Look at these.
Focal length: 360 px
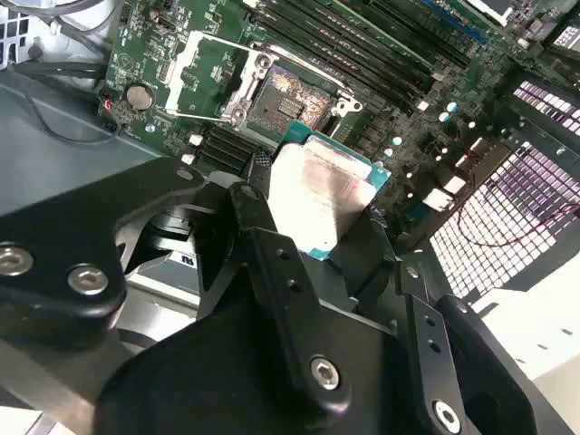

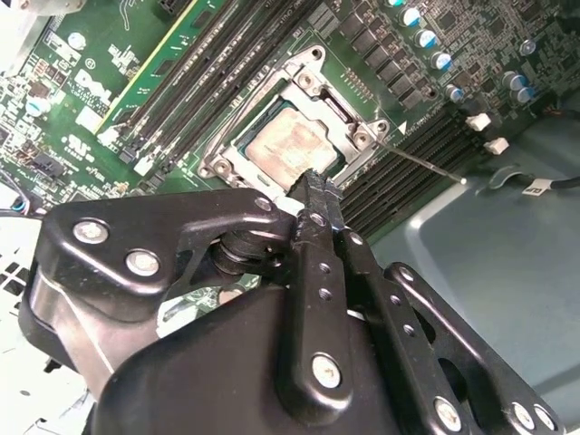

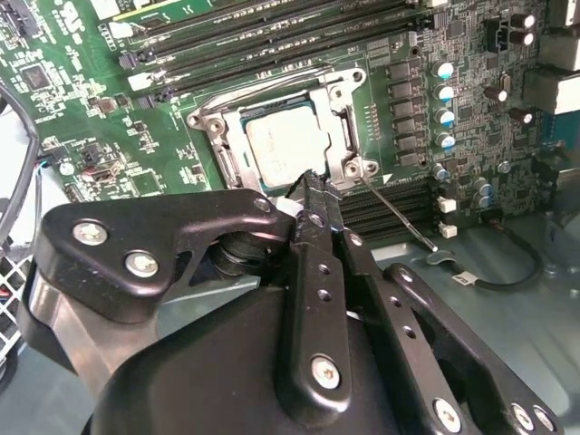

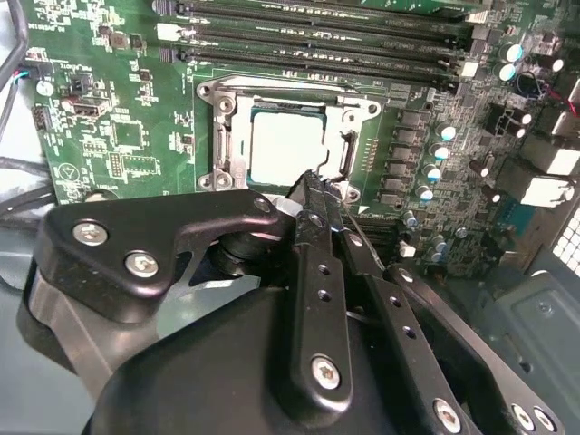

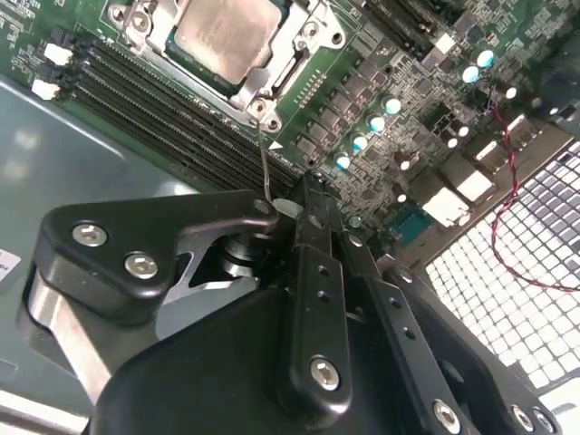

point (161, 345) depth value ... 6.2 cm.
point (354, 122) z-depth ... 20.5 cm.
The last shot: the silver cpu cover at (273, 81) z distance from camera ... 18.8 cm.
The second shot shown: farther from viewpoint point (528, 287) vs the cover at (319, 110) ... The cover at (319, 110).
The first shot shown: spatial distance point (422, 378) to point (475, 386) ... 3.4 cm.
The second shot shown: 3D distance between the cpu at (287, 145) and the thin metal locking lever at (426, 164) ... 8.8 cm.
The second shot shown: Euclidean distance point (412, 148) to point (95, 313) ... 19.7 cm.
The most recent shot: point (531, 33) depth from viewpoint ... 18.0 cm.
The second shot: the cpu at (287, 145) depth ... 20.7 cm.
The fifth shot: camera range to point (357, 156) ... 21.6 cm.
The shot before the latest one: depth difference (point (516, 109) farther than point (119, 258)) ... 13.3 cm.
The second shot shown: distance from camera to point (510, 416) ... 7.7 cm.
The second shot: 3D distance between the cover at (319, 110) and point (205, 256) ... 12.2 cm.
